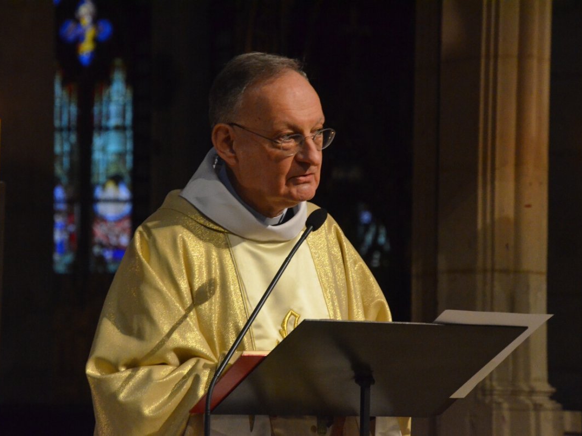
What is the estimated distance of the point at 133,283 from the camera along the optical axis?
590 centimetres

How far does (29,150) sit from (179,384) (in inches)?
482

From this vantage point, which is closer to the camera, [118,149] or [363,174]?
[363,174]

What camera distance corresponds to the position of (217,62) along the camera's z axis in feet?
68.4

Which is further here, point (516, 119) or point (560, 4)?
point (560, 4)

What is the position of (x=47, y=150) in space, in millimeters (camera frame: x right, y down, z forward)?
(-1925, -534, 17663)

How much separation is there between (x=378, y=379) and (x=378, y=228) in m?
12.2

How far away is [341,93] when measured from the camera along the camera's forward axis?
17752mm

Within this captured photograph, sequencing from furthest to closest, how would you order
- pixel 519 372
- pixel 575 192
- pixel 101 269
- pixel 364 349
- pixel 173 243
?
pixel 101 269, pixel 575 192, pixel 519 372, pixel 173 243, pixel 364 349

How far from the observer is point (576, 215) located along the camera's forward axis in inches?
573

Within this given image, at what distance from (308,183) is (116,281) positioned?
58 centimetres

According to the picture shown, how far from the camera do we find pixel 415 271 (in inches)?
458

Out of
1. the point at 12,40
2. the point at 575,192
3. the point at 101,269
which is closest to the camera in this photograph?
the point at 575,192

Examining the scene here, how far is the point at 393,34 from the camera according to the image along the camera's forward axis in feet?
57.4

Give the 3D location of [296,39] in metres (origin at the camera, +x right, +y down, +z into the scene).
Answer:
(0.05, -1.43, 17.92)

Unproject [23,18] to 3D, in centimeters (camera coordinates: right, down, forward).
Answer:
(-210, -157, 1752)

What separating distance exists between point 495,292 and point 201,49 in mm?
10487

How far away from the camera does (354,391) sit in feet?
17.4

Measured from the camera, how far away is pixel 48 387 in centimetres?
1843

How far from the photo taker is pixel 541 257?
11.0 metres

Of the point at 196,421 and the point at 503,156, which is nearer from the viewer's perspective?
the point at 196,421

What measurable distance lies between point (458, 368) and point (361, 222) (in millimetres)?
12334

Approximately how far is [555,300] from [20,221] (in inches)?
198
